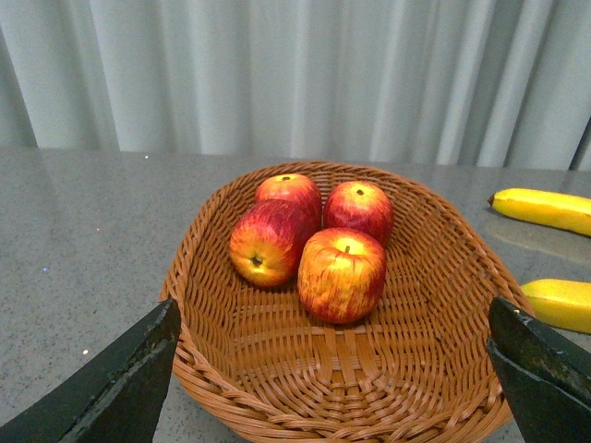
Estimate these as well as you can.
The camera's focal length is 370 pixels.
Which of these is closer to the viewer: point column 372, row 178 or point column 536, row 184?
A: point column 372, row 178
B: point column 536, row 184
A
Which of these is closer to the viewer: point column 259, row 142 or point column 28, row 360?
A: point column 28, row 360
B: point column 259, row 142
A
Based on this photo, what's the distance between point column 18, row 29 and point column 259, row 142?
A: 68.1 cm
B: 41.2 cm
C: 24.9 cm
B
I need the actual distance from point column 372, row 178 to point column 232, row 167, not the on-screen one.
A: 27.3 cm
B: 58.0 cm
A
Determine the distance from point column 28, row 360 to point column 536, row 184.
A: 41.2 cm
B: 68.2 cm
B
